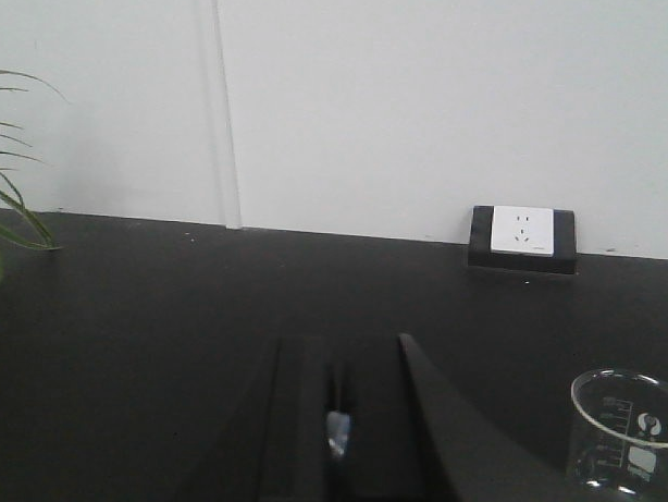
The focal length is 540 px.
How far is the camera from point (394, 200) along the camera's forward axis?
2.994 feet

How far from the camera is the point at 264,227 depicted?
1.012 meters

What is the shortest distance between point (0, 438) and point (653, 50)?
88.1 centimetres

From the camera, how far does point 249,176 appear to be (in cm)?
98.3

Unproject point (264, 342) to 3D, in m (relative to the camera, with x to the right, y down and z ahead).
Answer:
(-0.079, 0.106, 0.627)

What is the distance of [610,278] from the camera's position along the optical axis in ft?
2.467

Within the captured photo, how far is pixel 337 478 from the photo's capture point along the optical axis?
76mm

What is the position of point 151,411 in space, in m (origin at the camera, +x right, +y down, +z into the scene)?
(-0.173, 0.152, 0.523)

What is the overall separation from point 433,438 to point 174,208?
3.418 ft

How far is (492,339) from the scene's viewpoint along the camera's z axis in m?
0.614

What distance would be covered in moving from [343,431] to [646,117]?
32.41 inches

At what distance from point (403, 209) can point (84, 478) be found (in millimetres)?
620

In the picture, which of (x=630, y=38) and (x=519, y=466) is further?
(x=630, y=38)

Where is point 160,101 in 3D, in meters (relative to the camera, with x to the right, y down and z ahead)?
(-0.317, -0.273, 0.983)

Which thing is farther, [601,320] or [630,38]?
[630,38]

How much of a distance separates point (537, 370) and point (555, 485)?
52.9 centimetres

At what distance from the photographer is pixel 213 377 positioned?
568 mm

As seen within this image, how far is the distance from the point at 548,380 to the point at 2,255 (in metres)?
0.876

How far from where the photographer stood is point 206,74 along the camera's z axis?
934 mm

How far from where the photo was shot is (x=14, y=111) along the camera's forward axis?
1.098 m

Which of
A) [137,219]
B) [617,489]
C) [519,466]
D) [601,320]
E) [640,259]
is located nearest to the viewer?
[519,466]

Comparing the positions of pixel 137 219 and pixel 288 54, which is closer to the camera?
pixel 288 54

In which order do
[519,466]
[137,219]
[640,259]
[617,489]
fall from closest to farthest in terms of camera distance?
[519,466] → [617,489] → [640,259] → [137,219]
